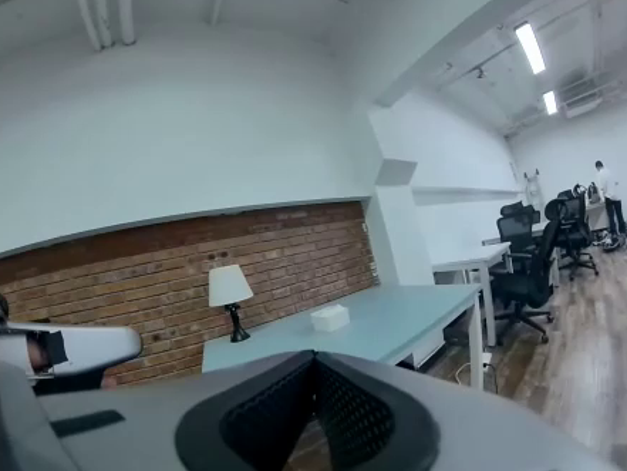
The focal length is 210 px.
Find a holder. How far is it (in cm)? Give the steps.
Position in the image: (327, 315)
Edge pixels: (312, 324), (348, 312)
Apparent size = sqrt((348 - 312)^2 + (324 - 312)^2) = 38 px
True size ≈ 16.2 cm
Depth = focal length * true size / apparent size = 210 * 16.2 / 38 = 89.5 cm
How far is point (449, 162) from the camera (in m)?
2.254
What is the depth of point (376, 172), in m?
1.440
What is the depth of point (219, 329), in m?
1.068
